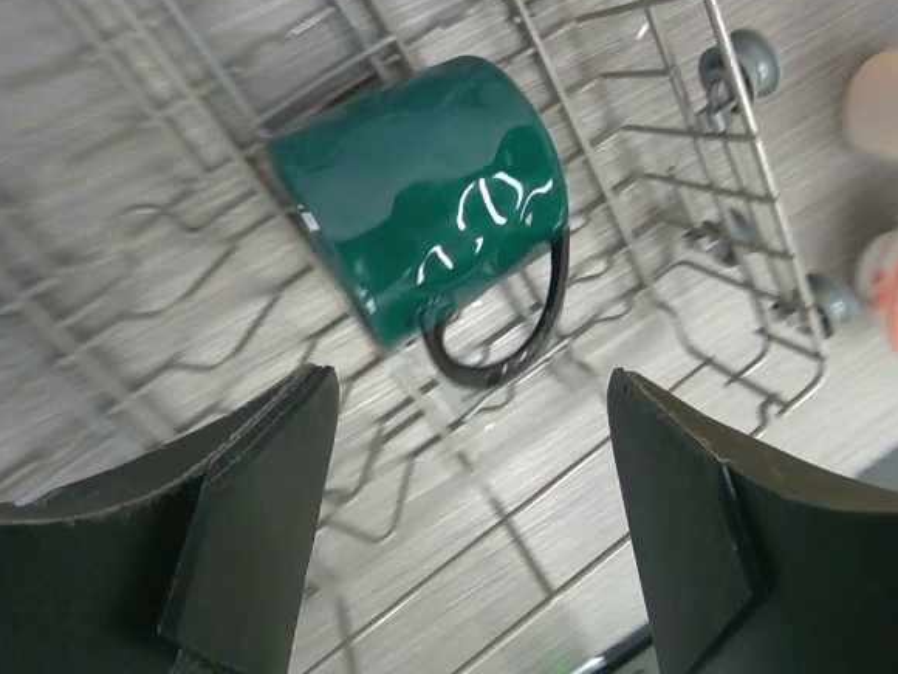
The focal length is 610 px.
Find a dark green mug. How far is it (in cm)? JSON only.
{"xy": [426, 185], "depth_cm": 19.3}
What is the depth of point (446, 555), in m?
0.355
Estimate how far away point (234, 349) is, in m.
0.278
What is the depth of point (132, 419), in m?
0.271
